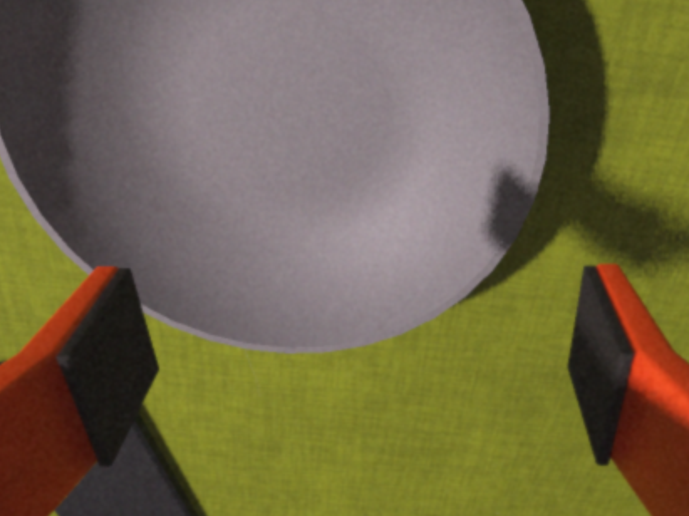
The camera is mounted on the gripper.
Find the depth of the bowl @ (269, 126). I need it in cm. roughly 23.4 centimetres
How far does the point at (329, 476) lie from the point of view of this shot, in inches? roughly 13.7 inches
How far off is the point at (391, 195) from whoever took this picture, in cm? roughly 24.3 centimetres
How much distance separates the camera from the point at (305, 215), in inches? roughly 10.0 inches
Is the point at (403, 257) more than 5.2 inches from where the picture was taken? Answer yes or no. yes
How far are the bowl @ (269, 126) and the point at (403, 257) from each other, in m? roughly 0.070 metres
